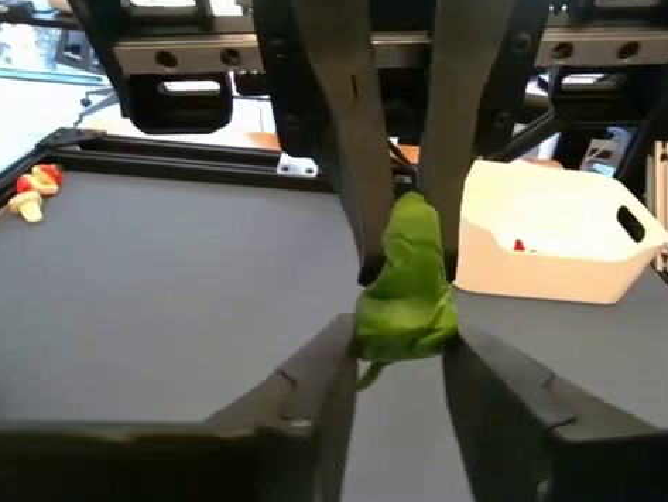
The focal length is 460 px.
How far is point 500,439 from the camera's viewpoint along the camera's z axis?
0.070 metres

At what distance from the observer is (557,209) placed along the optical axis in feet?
1.657

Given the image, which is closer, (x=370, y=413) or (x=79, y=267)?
(x=370, y=413)

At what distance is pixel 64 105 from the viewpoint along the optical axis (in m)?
2.799

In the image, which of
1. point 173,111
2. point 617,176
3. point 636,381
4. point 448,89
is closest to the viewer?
point 448,89

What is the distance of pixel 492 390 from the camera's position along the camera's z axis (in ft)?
0.239

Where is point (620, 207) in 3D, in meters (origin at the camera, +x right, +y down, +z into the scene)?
(0.301, -0.046, 0.461)

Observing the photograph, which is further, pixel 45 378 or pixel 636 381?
pixel 636 381

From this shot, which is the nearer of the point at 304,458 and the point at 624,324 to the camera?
the point at 304,458

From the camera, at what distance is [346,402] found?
0.269 feet

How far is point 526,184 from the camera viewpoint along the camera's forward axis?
50.0cm

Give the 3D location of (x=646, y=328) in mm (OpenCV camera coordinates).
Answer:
(291, 72, 406)

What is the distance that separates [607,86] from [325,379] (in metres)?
0.144

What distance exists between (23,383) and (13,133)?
2.700 meters

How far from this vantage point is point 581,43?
5.01 inches

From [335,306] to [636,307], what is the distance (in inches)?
11.69

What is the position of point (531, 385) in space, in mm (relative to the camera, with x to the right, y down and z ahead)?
(30, 21, 68)

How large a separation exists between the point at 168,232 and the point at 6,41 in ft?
10.633

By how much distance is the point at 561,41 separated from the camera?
125 millimetres

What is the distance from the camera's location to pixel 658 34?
13.3 centimetres

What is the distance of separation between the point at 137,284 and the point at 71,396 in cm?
11.6

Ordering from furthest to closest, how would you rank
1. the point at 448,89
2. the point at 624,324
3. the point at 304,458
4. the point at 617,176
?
1. the point at 617,176
2. the point at 624,324
3. the point at 448,89
4. the point at 304,458

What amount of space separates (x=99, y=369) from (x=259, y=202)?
25.7 centimetres
